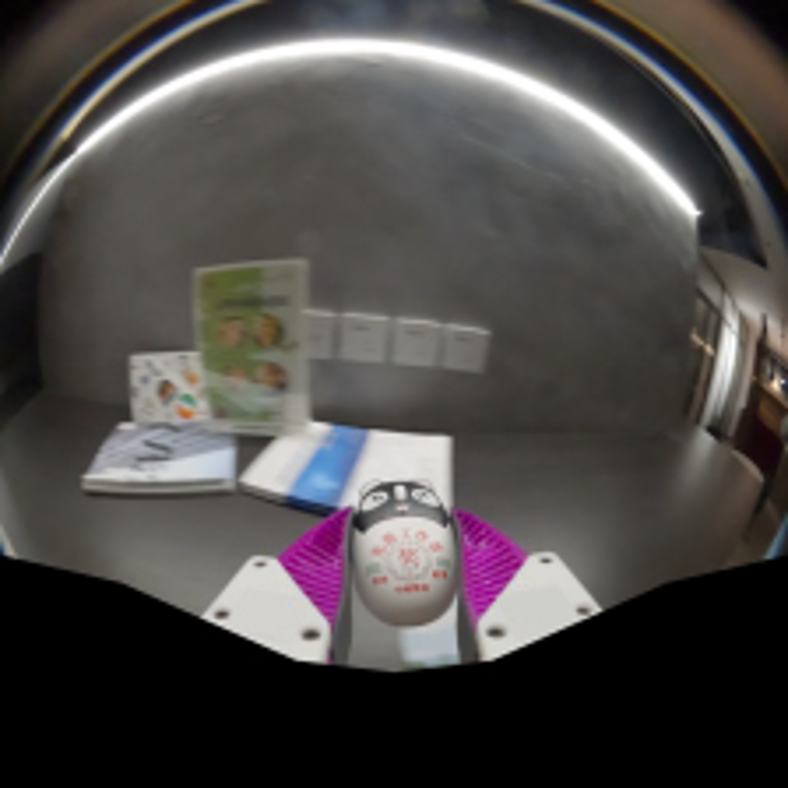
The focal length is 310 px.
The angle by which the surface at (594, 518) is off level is 0°.
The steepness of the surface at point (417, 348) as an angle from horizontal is 90°.
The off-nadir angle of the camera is 69°.
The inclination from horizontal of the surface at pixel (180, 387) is 74°.
